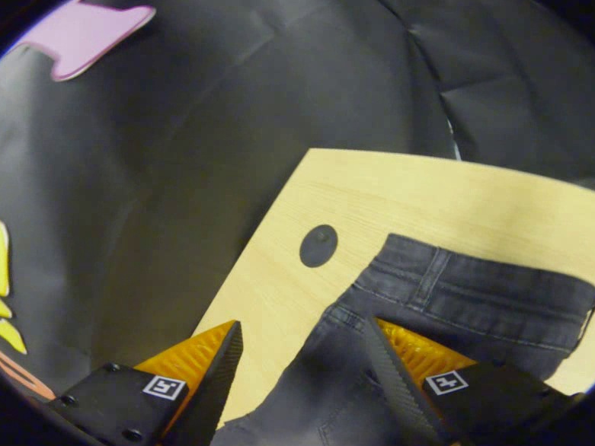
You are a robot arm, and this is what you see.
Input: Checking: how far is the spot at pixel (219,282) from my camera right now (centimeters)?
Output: Roughly 36.1 cm from the viewpoint.
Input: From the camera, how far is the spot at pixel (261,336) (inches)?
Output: Around 10.1 in.
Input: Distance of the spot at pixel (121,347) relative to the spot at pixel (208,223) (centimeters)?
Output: About 29.1 cm apart.
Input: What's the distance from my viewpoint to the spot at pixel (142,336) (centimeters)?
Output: 29.6 cm from the camera.
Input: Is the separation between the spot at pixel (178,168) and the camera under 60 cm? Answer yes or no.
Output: Yes.
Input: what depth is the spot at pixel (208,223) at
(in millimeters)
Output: 318 mm, roughly.
